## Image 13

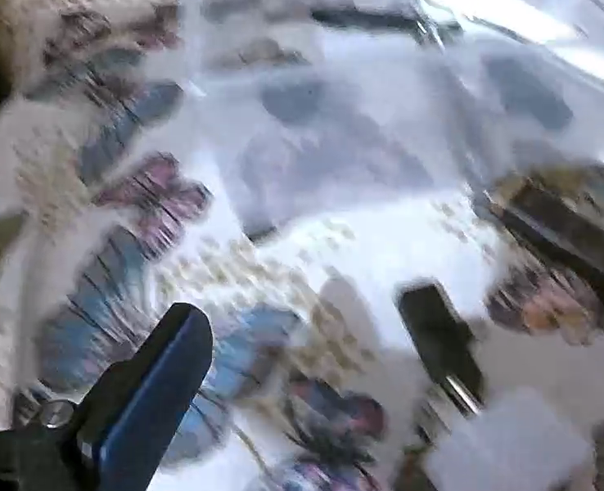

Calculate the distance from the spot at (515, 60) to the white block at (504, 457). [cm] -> 12.3 centimetres
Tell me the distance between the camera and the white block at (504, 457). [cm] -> 11.1 centimetres
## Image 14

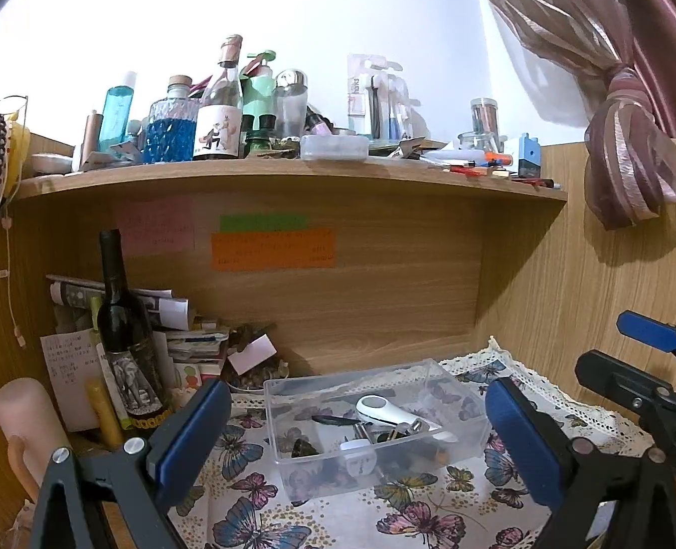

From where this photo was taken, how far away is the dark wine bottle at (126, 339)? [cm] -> 28.3 centimetres
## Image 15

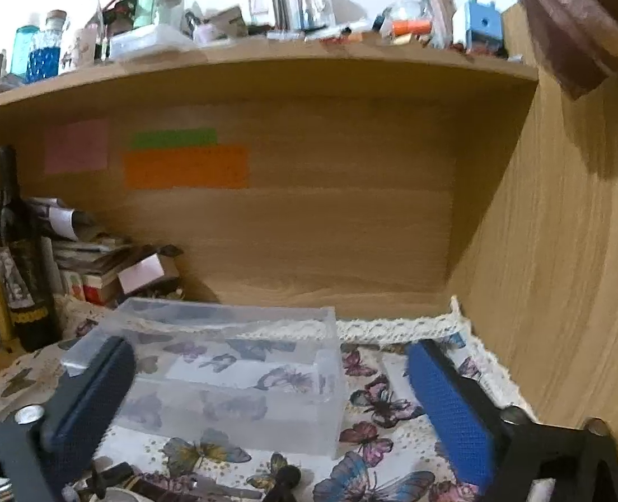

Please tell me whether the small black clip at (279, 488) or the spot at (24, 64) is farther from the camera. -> the spot at (24, 64)
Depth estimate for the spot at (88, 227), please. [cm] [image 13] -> 19.9 centimetres
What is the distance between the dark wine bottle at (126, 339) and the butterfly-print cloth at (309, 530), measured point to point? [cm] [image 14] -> 28.2 centimetres
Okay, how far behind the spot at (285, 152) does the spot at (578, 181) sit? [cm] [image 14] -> 6.7 centimetres
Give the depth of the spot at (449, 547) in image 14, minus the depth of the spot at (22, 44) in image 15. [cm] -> -12.2 centimetres
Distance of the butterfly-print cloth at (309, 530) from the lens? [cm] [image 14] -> 22.5 centimetres
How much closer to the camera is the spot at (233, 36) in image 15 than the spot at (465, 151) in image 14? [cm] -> 11.6 centimetres
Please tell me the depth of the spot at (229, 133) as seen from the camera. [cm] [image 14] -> 28.4 centimetres
